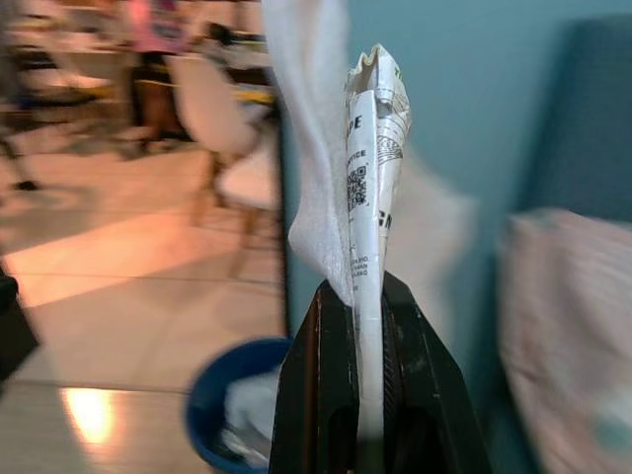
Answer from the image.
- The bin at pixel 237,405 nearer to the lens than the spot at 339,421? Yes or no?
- No
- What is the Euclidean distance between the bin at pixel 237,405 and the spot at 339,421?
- I get 89.4 cm.
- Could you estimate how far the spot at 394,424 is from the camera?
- About 6.8 cm.
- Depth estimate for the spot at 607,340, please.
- Looks like 50.6 cm.
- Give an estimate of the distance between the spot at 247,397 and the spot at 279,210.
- My estimate is 42.0 cm.
